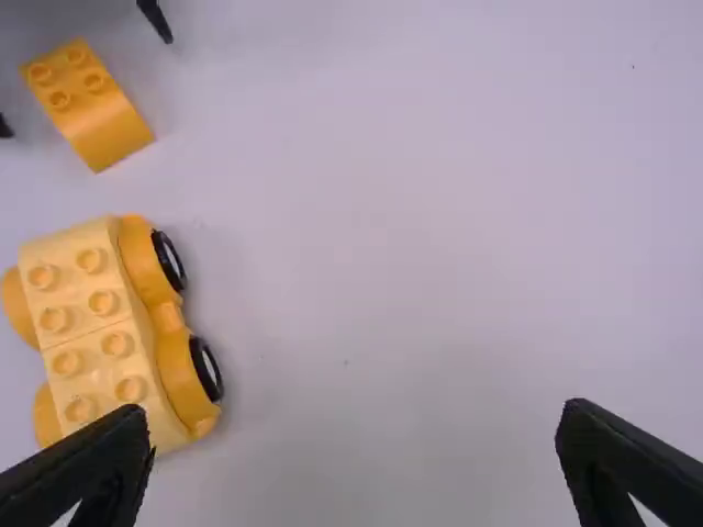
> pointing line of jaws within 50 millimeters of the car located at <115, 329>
nope
